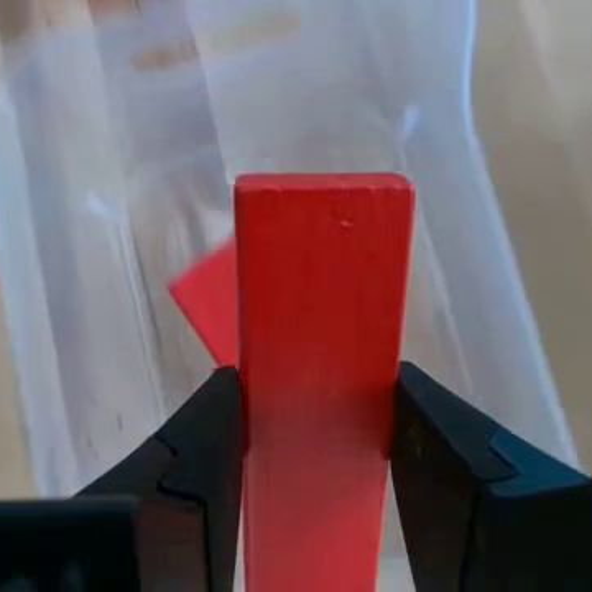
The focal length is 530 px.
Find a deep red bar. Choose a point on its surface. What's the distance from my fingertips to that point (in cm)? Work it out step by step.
Where the fingertips would meet: at (309, 388), depth ≈ 10.9 cm
Deep red bar: at (323, 232), depth ≈ 8.3 cm
Forward = object depth - fingertip depth = 8.3 - 10.9 = -2.6 cm
Right of the fingertips ≈ 0.0 cm
Down from the fingertips ≈ -2.9 cm
Distance = √(forward² + right² + down²) = √((-2.6)² + 0.0² + (-2.9)²) = 3.9 cm
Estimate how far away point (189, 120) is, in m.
0.225
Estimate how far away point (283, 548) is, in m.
0.100
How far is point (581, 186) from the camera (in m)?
0.206
